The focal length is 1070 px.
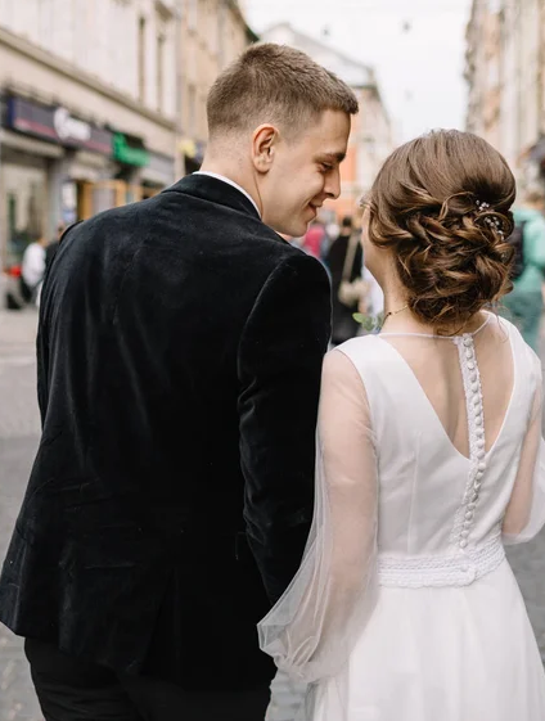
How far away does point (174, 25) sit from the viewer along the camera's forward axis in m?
34.7

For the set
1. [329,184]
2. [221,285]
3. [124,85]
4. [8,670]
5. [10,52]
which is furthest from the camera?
[124,85]

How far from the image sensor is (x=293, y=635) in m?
1.80

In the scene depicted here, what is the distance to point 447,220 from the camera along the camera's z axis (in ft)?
5.83

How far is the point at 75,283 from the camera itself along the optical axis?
6.07 ft

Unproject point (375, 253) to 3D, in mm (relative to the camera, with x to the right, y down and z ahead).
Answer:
(181, -187, 1880)

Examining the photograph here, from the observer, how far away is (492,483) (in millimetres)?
1895

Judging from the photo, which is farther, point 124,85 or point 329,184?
point 124,85

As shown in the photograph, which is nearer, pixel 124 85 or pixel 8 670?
pixel 8 670

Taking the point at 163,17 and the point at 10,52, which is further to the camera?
the point at 163,17

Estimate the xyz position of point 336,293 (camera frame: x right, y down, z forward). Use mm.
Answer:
(619, -650, 10429)

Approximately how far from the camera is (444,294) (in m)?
1.79

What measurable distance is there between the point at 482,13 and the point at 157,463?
237ft

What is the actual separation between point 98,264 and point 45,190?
885 inches

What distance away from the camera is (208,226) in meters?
1.83

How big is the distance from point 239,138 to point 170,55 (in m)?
34.1

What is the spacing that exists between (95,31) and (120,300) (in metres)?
26.0

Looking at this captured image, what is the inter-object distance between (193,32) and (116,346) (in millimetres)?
38384

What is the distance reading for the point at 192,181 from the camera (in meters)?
1.94

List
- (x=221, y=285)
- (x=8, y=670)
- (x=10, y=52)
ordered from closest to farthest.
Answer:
(x=221, y=285) → (x=8, y=670) → (x=10, y=52)

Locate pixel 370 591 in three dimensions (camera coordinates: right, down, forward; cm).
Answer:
(17, 40, 183)

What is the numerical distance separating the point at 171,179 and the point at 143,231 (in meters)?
33.9

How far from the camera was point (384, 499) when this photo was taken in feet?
5.91
